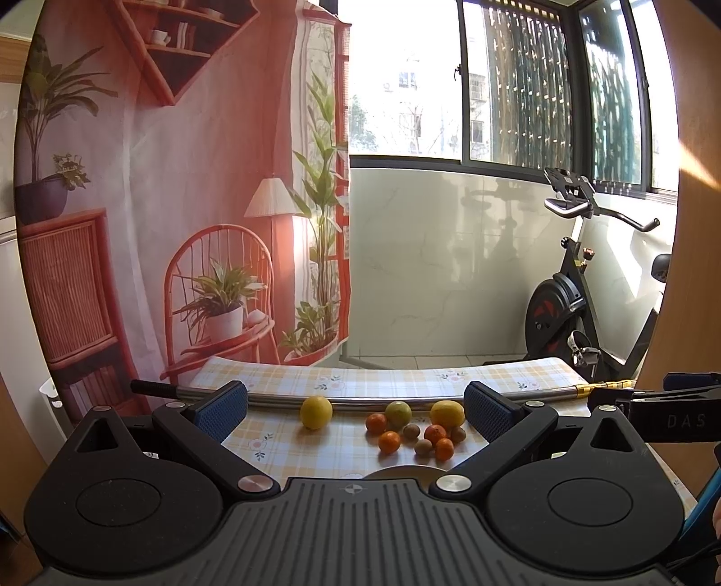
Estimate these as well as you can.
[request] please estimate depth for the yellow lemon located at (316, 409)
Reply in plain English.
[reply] Around 21.8 in.
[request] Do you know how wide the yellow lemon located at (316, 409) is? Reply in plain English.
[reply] 2.2 in
